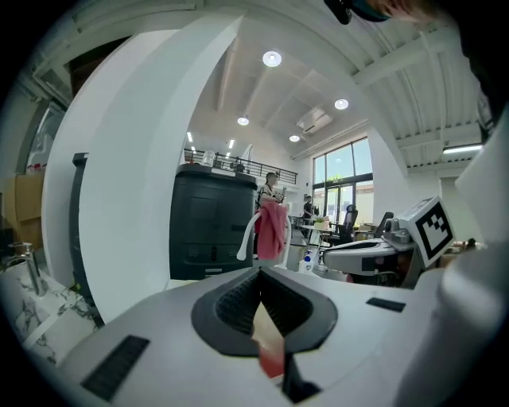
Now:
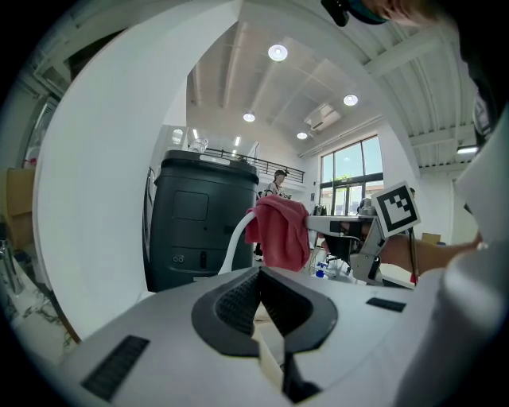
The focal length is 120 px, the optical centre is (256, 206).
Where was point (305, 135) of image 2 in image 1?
[298, 138]
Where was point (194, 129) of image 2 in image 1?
[188, 132]
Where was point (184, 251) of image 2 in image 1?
[198, 247]
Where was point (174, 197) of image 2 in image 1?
[189, 202]
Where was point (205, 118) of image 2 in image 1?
[199, 121]
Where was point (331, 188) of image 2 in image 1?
[323, 189]
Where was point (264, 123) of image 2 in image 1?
[257, 126]
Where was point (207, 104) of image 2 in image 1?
[202, 107]
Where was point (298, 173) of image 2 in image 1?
[291, 175]
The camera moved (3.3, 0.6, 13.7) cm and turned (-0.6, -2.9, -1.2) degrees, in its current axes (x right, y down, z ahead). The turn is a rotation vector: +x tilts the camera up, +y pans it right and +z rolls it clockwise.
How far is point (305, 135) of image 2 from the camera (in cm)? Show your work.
Match in image 1: (298, 138)
Lens distortion: too large to triangulate
Depth by eye ≈ 486.1 cm
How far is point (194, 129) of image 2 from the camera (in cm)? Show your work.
Match in image 1: (188, 132)
Lens distortion: too large to triangulate
Depth by eye ≈ 440.2 cm
